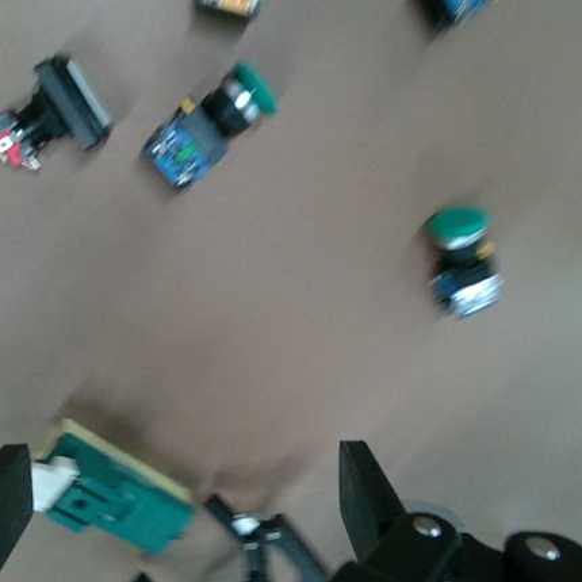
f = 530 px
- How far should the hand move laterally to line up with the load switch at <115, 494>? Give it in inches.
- Best guess: 2.2 in to the left.
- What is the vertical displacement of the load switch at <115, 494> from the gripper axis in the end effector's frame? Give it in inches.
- Shift 4.6 in down to line up.
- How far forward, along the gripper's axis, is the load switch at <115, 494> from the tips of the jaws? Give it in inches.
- That'd be 6.7 in.
